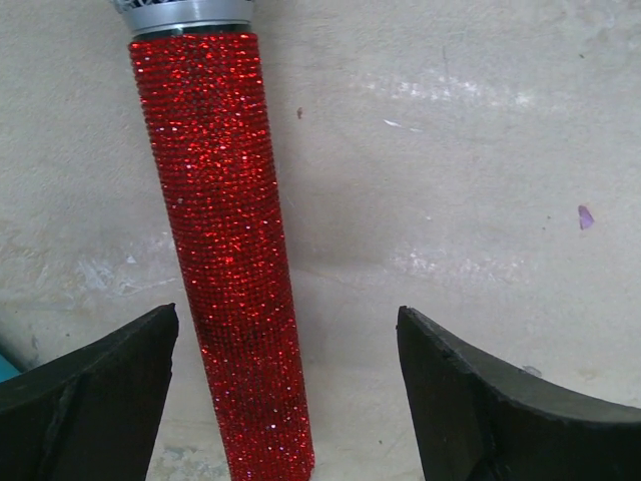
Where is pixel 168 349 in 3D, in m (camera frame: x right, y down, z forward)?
(-0.049, 0.035, 0.136)

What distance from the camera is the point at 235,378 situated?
15.3 cm

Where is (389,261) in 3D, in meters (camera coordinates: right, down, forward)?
(0.029, 0.009, 0.184)

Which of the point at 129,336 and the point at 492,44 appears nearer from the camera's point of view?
the point at 129,336

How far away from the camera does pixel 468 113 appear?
165 millimetres

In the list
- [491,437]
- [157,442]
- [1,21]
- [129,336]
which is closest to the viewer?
[491,437]

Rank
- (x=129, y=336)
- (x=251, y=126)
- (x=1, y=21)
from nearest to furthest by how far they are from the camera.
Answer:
1. (x=129, y=336)
2. (x=251, y=126)
3. (x=1, y=21)

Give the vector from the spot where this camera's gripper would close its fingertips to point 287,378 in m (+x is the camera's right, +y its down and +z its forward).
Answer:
(-0.001, 0.026, 0.013)

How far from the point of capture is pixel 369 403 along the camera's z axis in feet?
0.688

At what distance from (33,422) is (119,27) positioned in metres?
0.137

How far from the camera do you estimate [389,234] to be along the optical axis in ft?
0.592

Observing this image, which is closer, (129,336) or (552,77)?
(129,336)

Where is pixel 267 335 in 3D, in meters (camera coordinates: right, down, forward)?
(-0.018, 0.033, 0.150)

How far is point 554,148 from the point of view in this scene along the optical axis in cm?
17.0

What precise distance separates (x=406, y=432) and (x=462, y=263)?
0.308 ft

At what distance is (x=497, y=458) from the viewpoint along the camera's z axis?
0.073 metres

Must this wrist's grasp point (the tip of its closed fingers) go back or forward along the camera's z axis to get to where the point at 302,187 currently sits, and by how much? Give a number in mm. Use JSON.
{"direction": "forward", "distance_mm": 25}

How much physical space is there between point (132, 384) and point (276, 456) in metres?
0.084

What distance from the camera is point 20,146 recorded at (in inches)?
6.45

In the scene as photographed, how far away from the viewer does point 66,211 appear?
0.173 m

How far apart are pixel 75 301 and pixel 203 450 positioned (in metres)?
0.099

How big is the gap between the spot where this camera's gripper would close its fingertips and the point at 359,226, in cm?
5.2

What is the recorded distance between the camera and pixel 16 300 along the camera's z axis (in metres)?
0.186

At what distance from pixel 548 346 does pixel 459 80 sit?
0.419 feet

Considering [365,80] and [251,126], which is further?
[365,80]

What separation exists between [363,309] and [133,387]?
108mm

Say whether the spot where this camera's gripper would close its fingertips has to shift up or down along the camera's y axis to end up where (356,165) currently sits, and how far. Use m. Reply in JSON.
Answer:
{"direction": "up", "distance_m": 0.055}
